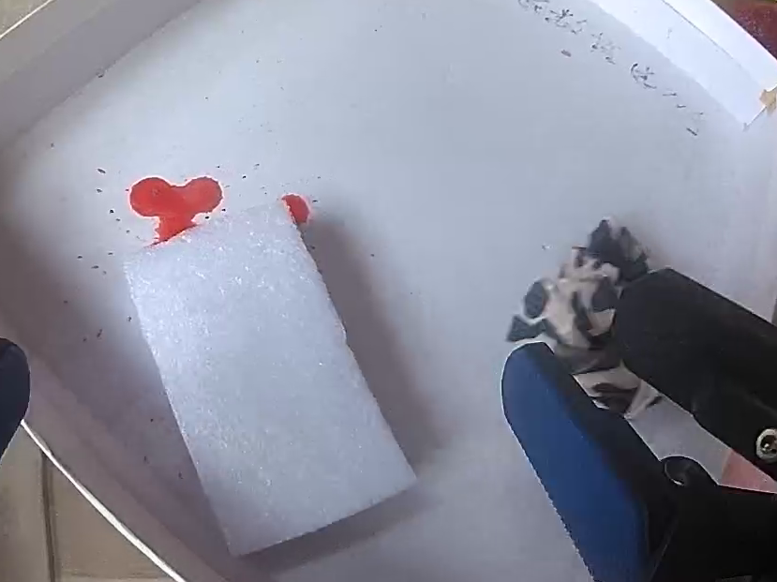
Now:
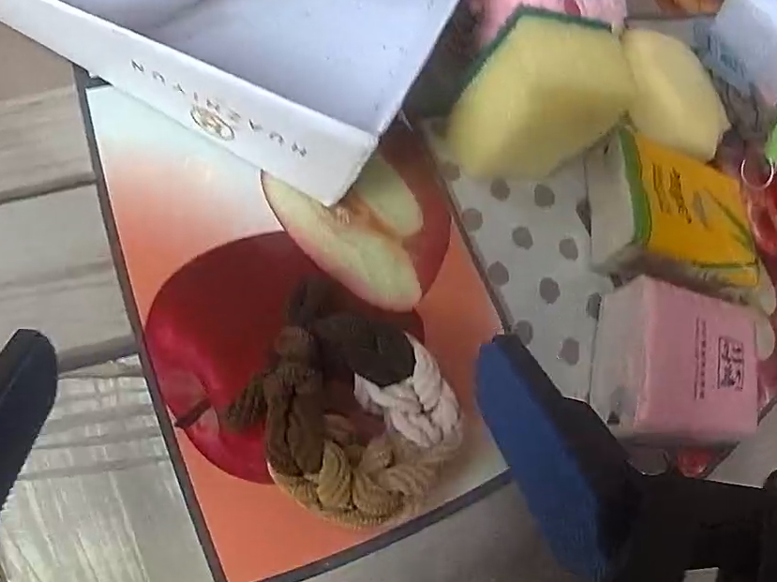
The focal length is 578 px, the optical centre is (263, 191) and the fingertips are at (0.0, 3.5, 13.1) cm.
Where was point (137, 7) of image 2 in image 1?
[318, 538]
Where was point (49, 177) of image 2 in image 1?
out of view
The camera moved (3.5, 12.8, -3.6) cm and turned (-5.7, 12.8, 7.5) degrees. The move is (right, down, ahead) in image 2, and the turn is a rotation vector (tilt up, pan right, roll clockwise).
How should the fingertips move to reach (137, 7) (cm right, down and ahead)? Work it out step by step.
Match in image 1: (318, 538)
Lens distortion: too large to triangulate
Depth ≈ 16.9 cm
Right of the camera ≈ -3.9 cm
Down from the camera ≈ -5.7 cm
Offset = (right, down, depth) - fingertips = (-3.9, -5.7, 16.9) - (0.0, 3.5, 13.1) = (-3.9, -9.2, 3.8) cm
Would the fingertips close on that exact spot? no
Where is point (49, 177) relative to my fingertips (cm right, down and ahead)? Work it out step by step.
Match in image 1: out of view, so can't triangulate
Depth ≈ 15.9 cm
Right of the camera ≈ -6.2 cm
Down from the camera ≈ -0.4 cm
Offset = (right, down, depth) - fingertips = (-6.2, -0.4, 15.9) - (0.0, 3.5, 13.1) = (-6.2, -3.9, 2.8) cm
Would the fingertips close on that exact spot? no
